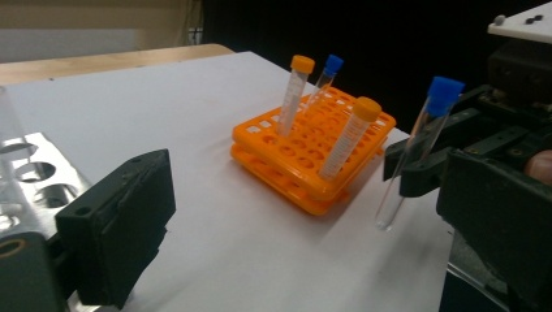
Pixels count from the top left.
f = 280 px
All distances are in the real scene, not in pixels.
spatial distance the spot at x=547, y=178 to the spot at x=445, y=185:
4.3 in
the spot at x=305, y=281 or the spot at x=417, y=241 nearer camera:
the spot at x=305, y=281
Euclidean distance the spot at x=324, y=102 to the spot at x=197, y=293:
11.8 in
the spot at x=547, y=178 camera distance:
5.9 in
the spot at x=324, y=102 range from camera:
16.1 in
